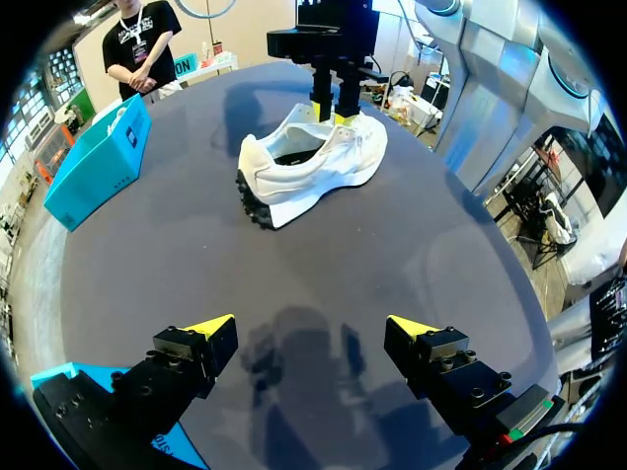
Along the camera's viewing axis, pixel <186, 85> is 1270 millimetres out.
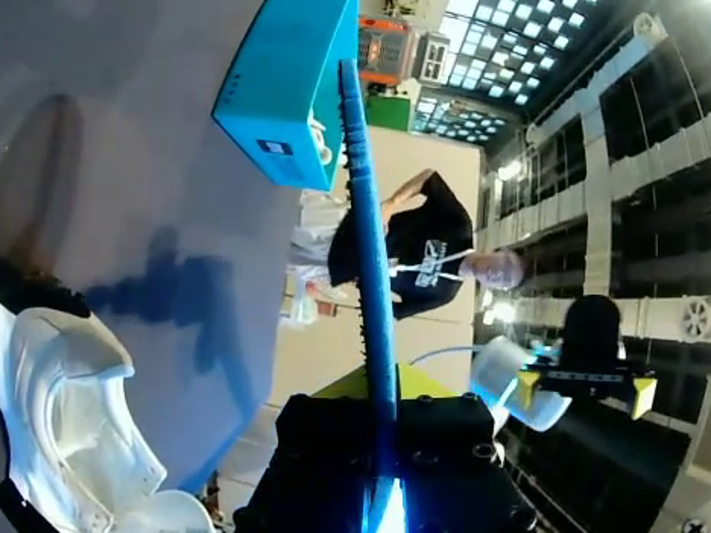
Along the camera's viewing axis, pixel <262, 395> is 934 millimetres out.
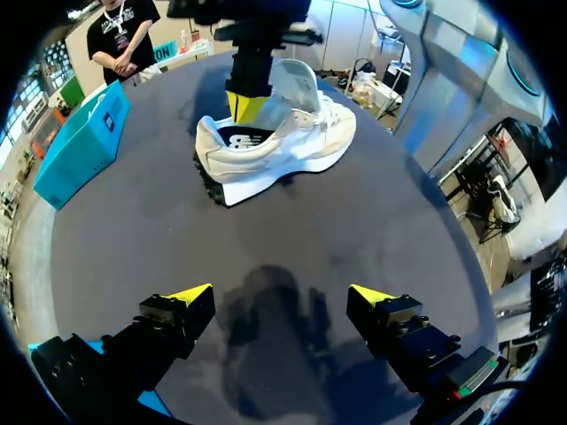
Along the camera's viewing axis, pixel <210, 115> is 368 millimetres out.
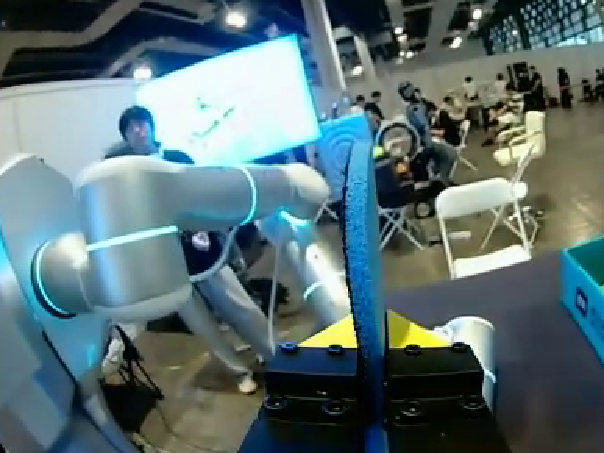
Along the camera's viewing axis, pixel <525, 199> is 2906 millimetres out.
